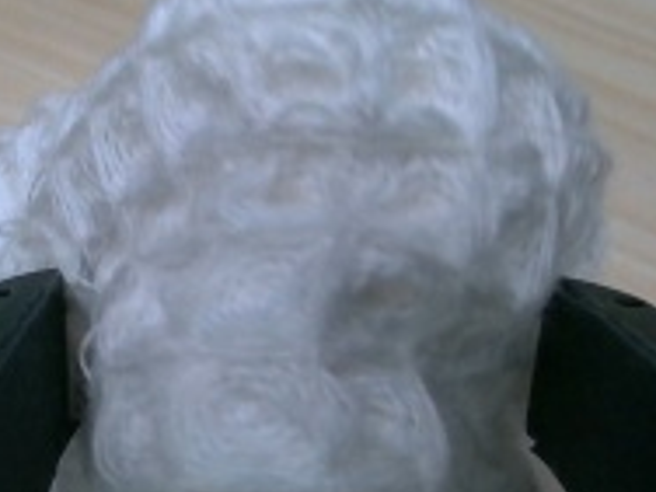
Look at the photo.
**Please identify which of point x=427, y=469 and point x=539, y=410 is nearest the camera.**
point x=427, y=469

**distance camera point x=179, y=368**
about 6.9 cm

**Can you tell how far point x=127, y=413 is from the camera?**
about 6.9 cm

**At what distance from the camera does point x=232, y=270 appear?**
about 7.1 cm

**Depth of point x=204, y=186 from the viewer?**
about 7.5 cm

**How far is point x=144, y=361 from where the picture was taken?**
about 7.1 cm

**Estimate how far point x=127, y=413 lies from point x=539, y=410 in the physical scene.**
about 5.0 cm

